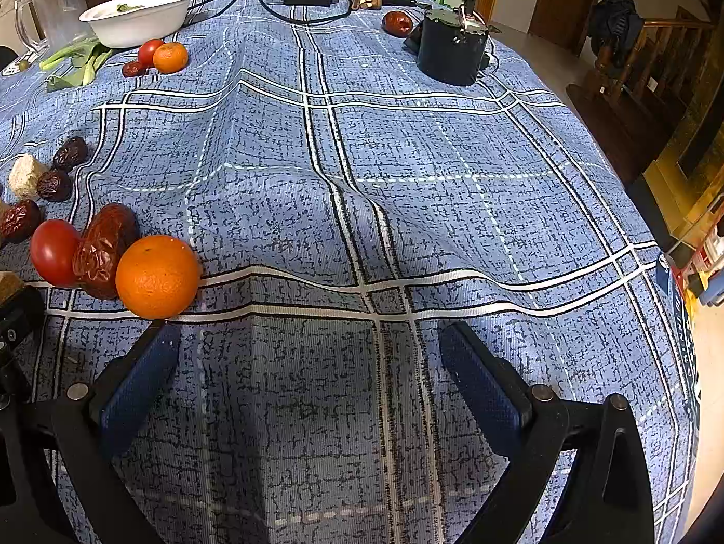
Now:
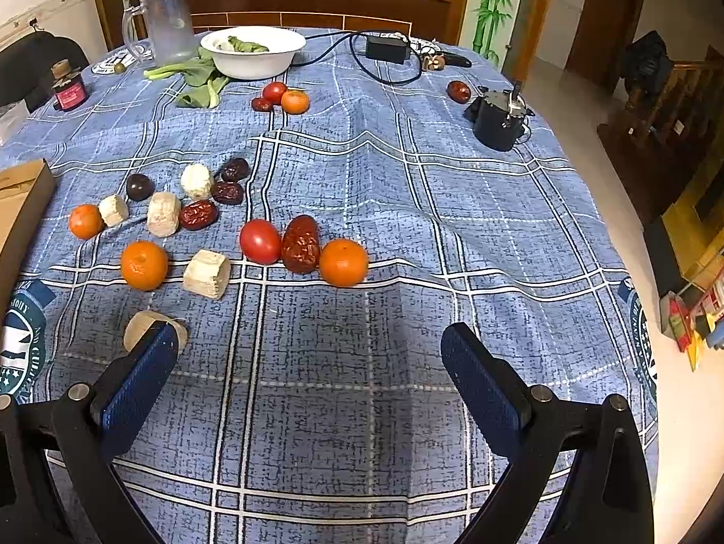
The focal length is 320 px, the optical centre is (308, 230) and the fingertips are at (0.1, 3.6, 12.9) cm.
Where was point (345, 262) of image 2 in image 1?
[147, 278]
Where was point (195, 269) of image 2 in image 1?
out of view
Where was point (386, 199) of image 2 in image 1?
[257, 160]
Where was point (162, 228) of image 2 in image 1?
out of view
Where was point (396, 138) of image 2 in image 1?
[296, 77]
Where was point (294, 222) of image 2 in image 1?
[97, 217]
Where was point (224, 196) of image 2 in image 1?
[49, 190]
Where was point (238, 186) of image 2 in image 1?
[63, 175]
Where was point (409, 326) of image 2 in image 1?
[268, 406]
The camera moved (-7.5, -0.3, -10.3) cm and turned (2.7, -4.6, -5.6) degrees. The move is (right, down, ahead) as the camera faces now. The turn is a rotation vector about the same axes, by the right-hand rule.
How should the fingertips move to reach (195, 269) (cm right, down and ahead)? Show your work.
Same point in image 1: out of view, so can't triangulate
Depth by eye ≈ 19.8 cm
Right of the camera ≈ -7.4 cm
Down from the camera ≈ 2.5 cm
From the fingertips = (right, down, depth) - fingertips = (-7.4, 2.5, 19.8) - (0.1, 3.6, 12.9) = (-7.5, -1.1, 6.9) cm
Between the fingers? no
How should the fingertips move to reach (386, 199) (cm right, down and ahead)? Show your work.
Same point in image 1: (257, 160)
Lens distortion: small
Without the rotation = (257, 160) rotated by (-2.7, 4.6, 5.6) degrees = (290, 173)
Parallax in x = 290 - 386 = -96 px
Pixels from centre = 290 - 308 = -18 px
Depth = (focal length · move right - pixels from centre · move ahead) / parallax = (320 · (-7.5) - (-18) · (-10.3)) / (-96) = (-2400 - 185.4) / (-96) = -2585.4 / (-96) = 26.9 cm
Right of the camera ≈ 6.7 cm
Down from the camera ≈ -2.7 cm
From the fingertips = (right, down, depth) - fingertips = (6.7, -2.7, 26.9) - (0.1, 3.6, 12.9) = (6.6, -6.3, 14.0) cm
Between the fingers? no
